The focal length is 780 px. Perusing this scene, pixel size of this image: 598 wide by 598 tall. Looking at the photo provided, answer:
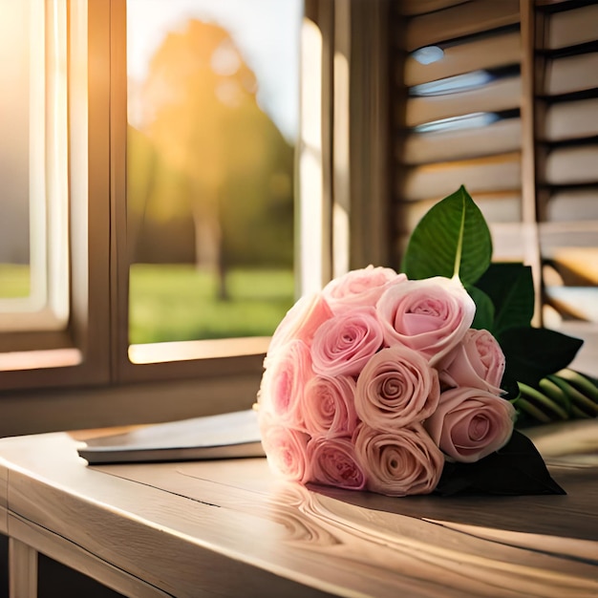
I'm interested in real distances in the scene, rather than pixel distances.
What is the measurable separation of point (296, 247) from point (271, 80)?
35 cm

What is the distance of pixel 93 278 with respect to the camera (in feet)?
3.94

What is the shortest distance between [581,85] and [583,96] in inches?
1.2

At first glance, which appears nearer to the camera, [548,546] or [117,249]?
[548,546]

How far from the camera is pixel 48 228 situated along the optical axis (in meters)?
1.24

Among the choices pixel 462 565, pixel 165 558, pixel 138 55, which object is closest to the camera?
pixel 462 565

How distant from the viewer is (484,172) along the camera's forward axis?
156 centimetres

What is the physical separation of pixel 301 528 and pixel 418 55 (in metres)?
1.29

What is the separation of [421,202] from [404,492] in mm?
1047

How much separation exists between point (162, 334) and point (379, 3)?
83cm

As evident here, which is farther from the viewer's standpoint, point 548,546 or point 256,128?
point 256,128

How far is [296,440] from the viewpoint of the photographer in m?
0.71

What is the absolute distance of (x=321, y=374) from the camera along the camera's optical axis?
681 millimetres

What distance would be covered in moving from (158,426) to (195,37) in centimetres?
89

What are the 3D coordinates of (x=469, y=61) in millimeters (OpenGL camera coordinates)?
(341, 475, -1562)

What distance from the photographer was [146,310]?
145cm

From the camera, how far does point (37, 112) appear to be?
1.24 meters

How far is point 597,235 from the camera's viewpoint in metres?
1.38

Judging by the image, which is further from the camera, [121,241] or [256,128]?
[256,128]

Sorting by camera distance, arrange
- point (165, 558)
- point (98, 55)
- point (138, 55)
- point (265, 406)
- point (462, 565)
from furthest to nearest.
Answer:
point (138, 55), point (98, 55), point (265, 406), point (165, 558), point (462, 565)

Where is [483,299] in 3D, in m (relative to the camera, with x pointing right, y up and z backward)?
(0.18, 0.00, -0.76)

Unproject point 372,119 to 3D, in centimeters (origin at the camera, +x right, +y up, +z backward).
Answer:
(15, 38, -165)

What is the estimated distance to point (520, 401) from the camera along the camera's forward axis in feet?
3.22
